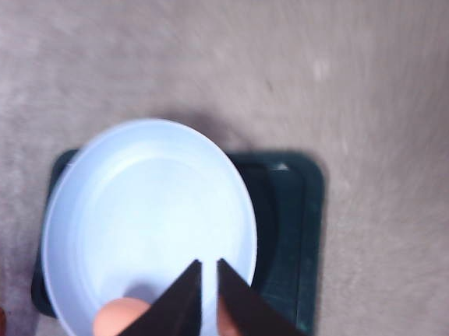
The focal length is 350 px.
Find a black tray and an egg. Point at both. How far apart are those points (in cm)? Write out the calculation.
Black tray: at (284, 183), depth ≈ 27.3 cm
Egg: at (118, 313), depth ≈ 26.1 cm
Offset across the image ≈ 15.8 cm
Depth offset = 27.3 − 26.1 = 1.2 cm
Total distance = √(offset across the image² + depth offset²) = √(15.8² + 1.2²) = 15.8 cm
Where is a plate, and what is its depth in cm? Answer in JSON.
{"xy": [151, 199], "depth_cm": 31.0}
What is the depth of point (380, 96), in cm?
26.1
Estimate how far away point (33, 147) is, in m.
0.387
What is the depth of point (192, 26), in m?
0.333
